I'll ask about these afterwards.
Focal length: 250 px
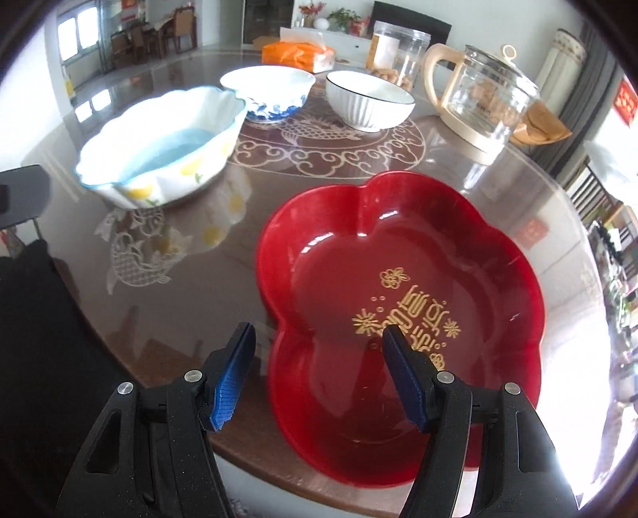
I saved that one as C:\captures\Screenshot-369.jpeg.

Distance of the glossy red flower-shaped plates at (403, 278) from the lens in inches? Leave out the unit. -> 5.7
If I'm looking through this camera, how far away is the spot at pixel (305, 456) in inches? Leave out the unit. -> 2.6
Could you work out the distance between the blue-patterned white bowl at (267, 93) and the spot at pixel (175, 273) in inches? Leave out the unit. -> 7.6
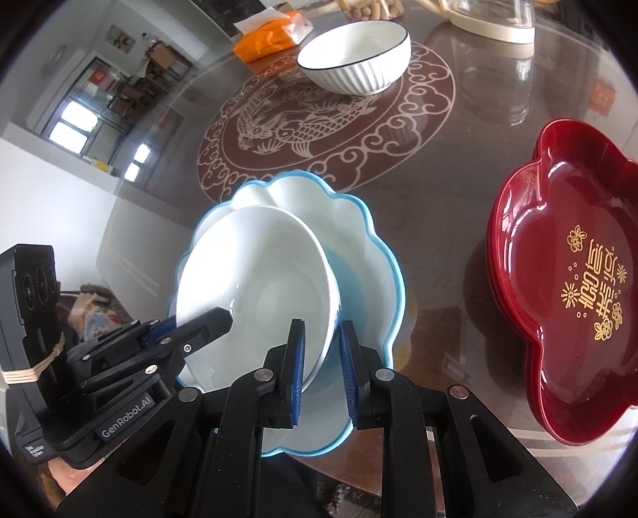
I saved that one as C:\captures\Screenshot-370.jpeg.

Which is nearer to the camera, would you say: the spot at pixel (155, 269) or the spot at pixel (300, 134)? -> spot at pixel (300, 134)
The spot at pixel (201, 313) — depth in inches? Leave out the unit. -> 6.1
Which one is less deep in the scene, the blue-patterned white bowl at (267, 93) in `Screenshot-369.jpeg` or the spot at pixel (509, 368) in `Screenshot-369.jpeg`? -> spot at pixel (509, 368) in `Screenshot-369.jpeg`
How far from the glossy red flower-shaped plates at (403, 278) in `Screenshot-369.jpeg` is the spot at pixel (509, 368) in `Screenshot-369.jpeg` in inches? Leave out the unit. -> 3.7
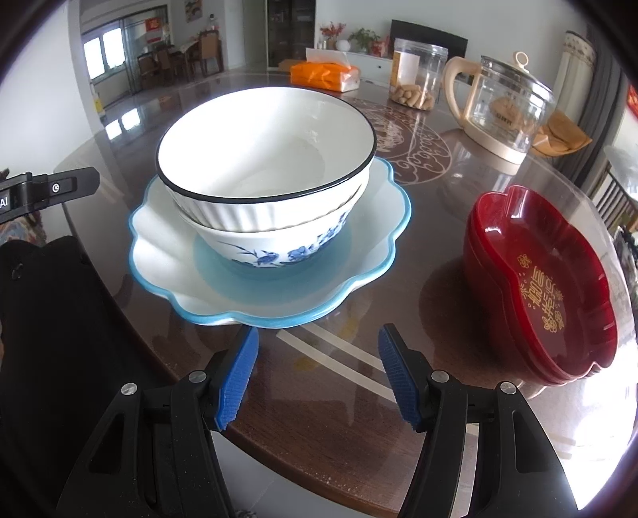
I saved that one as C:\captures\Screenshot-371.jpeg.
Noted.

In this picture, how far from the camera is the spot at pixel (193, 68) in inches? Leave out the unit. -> 109.5
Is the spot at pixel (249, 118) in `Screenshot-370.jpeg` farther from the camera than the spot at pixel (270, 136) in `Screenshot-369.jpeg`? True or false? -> true
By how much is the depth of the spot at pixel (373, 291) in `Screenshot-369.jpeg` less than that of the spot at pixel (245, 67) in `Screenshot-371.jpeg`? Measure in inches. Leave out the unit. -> 120.0
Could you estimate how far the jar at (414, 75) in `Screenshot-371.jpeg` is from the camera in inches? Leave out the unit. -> 14.2
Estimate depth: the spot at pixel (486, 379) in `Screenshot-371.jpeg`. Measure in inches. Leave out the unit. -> 4.8
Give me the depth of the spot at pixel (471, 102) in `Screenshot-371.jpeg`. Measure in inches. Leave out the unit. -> 12.6
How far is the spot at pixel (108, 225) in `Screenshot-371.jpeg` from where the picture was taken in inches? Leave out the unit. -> 7.6
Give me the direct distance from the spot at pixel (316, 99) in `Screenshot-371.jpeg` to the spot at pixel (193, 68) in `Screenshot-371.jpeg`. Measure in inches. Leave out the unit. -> 183.0
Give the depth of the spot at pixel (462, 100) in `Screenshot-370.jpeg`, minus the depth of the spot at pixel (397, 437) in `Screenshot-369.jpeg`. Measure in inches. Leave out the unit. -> 2.4
